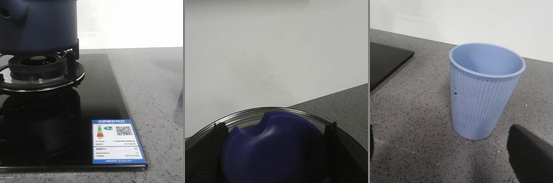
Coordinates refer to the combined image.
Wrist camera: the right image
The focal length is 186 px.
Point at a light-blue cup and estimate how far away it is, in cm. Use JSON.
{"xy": [486, 91], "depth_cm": 18.3}
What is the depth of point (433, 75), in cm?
37.7
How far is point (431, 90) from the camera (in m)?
0.333
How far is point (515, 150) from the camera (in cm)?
10.0
